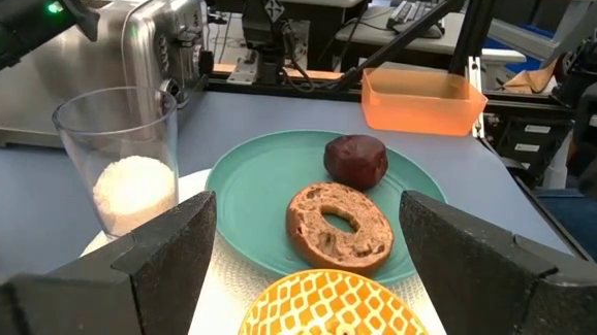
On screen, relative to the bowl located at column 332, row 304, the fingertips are higher.
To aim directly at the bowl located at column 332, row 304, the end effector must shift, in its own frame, down.
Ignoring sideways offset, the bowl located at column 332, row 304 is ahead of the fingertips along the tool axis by 3.3in.
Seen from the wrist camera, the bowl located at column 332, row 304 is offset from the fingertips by 1.1in to the right.
